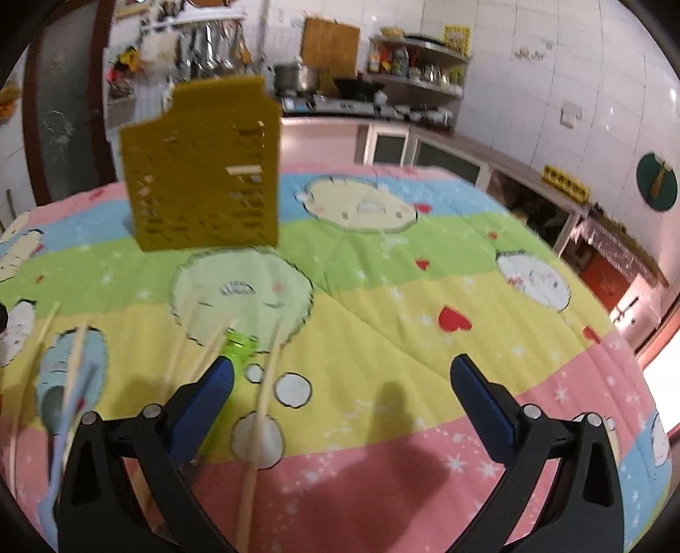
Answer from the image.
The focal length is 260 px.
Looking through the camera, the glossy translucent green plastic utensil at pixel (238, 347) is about 14.4cm away.
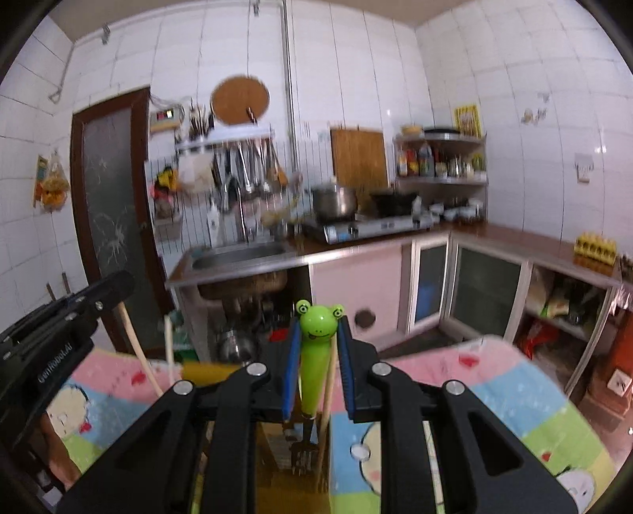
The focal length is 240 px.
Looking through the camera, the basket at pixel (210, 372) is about 17.3cm away.
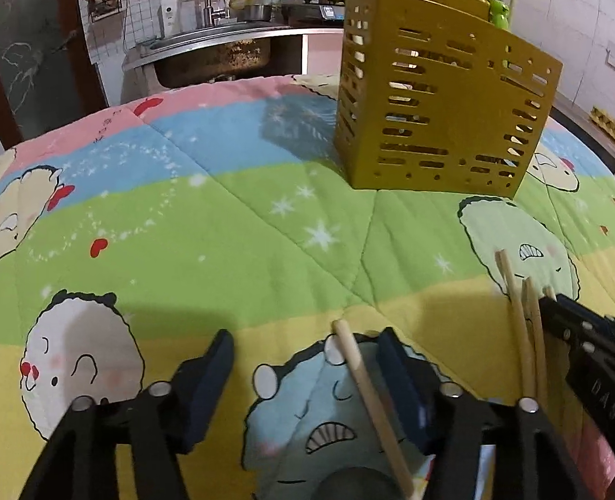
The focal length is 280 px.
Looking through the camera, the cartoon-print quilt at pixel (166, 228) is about 15.7cm away.
